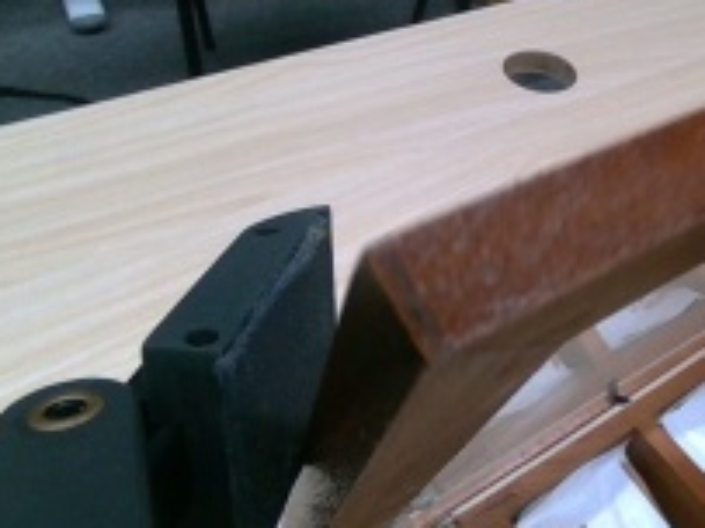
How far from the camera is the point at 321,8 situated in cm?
174.7

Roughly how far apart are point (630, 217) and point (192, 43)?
1.20 m

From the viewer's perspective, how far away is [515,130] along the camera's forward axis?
0.44m

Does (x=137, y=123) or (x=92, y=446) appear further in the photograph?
(x=137, y=123)

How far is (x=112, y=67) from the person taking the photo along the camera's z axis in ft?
5.22

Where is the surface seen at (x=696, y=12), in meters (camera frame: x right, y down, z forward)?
(0.266, -0.196, 0.540)

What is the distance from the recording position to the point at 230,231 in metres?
0.39

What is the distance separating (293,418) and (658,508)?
0.20 m

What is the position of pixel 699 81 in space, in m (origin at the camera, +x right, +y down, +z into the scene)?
(0.235, -0.124, 0.475)

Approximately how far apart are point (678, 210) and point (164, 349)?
0.167 ft

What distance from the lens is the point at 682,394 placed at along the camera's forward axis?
0.835 feet

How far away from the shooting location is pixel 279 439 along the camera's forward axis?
0.09 metres

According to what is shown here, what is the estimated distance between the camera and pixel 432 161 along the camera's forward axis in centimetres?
42.1

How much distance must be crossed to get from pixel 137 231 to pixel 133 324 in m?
0.06

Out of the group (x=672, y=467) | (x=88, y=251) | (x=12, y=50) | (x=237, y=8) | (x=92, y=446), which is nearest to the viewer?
(x=92, y=446)

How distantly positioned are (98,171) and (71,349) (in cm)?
11.3

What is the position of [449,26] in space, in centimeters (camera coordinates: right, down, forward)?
(6.9, -16.8, 52.0)

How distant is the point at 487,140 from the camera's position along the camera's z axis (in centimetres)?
43.4

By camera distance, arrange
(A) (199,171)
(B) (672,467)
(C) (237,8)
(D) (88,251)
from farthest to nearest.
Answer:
(C) (237,8), (A) (199,171), (D) (88,251), (B) (672,467)

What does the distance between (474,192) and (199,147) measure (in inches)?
5.95

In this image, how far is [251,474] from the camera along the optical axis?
3.26 inches

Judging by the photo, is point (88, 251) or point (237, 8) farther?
point (237, 8)

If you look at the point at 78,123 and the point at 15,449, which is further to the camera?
the point at 78,123
